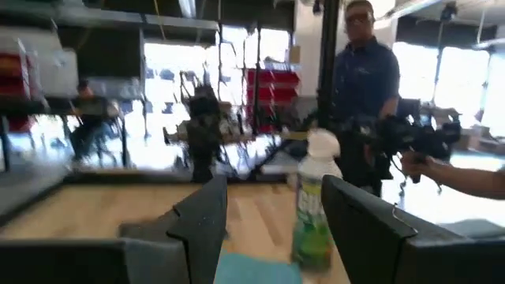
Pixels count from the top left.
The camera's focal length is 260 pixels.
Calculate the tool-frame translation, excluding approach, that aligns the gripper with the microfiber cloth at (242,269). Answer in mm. left 27 mm; down 233 mm
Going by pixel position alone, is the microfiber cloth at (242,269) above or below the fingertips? below
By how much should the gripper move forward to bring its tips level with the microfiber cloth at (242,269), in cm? 18.0 cm
